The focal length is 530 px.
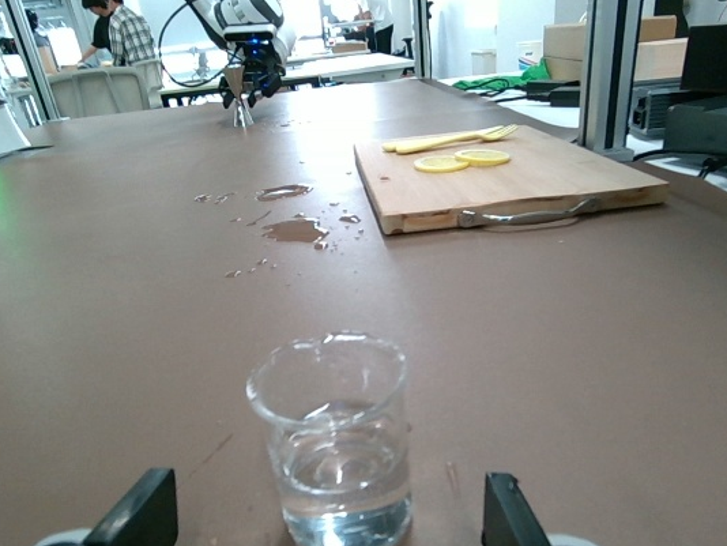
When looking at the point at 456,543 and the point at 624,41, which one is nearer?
the point at 456,543

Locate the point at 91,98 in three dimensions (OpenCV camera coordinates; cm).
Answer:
(-130.0, -83.4, 254.8)

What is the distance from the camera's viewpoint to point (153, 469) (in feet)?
0.473

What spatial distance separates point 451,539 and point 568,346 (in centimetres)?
12.9

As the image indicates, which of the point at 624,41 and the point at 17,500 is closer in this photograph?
the point at 17,500

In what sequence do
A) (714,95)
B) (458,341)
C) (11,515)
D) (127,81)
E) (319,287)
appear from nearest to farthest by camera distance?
(11,515), (458,341), (319,287), (714,95), (127,81)

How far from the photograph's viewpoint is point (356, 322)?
30.6 centimetres

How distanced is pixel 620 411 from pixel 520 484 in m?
0.060

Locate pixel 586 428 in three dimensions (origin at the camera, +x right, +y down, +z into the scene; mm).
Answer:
(89, 62, 207)

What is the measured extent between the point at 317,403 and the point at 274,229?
0.262 m

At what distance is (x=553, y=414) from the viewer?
0.216m

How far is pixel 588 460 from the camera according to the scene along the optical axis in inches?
7.52

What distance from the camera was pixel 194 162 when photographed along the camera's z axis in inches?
31.70

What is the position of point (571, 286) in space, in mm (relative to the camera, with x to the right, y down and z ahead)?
(126, 8, 318)

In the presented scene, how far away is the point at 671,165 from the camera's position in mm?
538

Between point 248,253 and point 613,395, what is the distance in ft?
0.960

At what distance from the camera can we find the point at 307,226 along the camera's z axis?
472 millimetres

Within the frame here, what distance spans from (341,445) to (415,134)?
69.9 cm

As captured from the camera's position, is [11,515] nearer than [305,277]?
Yes

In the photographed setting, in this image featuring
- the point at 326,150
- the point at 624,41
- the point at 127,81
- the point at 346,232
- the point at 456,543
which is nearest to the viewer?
the point at 456,543

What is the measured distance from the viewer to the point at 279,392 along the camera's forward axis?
0.812 ft

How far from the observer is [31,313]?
1.189 ft

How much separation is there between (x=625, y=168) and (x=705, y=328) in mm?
265
